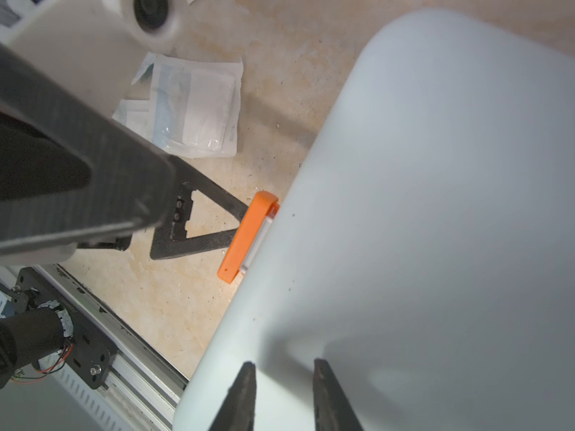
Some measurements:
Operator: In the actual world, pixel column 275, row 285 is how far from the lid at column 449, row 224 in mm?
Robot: 64 mm
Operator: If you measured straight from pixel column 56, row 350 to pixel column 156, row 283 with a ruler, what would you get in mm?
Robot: 184 mm
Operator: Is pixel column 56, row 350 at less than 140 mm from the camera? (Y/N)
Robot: N
